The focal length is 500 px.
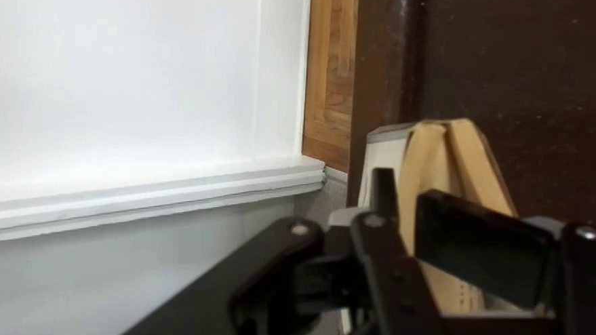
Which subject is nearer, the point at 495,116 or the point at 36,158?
the point at 495,116

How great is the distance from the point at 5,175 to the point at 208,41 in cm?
59.2

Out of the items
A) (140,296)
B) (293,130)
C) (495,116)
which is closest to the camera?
(495,116)

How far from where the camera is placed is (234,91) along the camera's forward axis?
143.8 cm

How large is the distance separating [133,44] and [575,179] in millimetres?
1176

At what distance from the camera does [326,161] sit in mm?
1530

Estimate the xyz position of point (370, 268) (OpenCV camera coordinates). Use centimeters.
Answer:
(1.5, 2.0, 10.1)

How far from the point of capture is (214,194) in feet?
4.396

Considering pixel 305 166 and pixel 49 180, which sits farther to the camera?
pixel 305 166

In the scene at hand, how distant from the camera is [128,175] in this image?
1.280m

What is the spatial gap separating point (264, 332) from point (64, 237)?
128.5cm

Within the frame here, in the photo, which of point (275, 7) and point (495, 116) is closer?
point (495, 116)

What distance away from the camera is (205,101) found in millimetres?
1387

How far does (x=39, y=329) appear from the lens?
4.200 feet

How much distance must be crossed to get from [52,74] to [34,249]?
424mm

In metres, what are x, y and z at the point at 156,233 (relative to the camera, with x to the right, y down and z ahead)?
(-0.394, 0.183, 1.404)

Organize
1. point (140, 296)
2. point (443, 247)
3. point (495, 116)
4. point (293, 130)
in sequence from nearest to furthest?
1. point (443, 247)
2. point (495, 116)
3. point (140, 296)
4. point (293, 130)

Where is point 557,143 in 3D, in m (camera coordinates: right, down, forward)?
(0.138, -0.013, 0.262)

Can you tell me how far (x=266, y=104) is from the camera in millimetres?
1517

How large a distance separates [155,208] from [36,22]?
51.0 centimetres

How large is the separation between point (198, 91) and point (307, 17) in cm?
43.3

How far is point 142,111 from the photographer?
128.8 centimetres

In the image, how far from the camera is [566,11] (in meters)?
0.250
